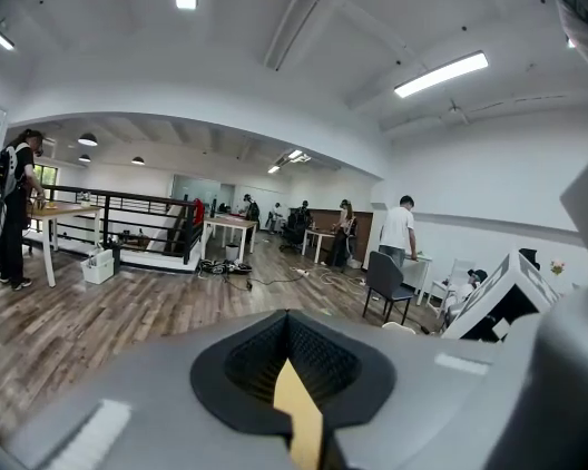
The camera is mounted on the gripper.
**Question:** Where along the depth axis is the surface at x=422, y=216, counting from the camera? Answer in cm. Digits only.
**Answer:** 292.6

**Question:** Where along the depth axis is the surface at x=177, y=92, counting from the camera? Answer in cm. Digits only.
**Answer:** 172.4

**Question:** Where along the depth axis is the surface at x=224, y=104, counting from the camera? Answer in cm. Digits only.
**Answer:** 205.0

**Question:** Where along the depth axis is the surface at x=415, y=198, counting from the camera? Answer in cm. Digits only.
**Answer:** 299.5

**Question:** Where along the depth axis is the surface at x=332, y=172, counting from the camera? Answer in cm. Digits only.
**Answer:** 586.6

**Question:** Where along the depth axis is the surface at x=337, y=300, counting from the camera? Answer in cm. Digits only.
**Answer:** 228.4

